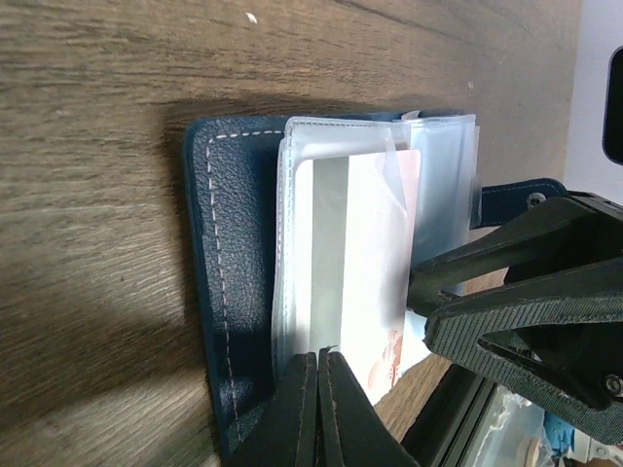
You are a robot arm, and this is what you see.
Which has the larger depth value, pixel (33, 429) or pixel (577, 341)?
Pixel (577, 341).
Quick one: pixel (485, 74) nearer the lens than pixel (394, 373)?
No.
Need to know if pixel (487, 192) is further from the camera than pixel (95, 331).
Yes.
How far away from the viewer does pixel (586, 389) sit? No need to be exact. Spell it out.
Thirteen centimetres.
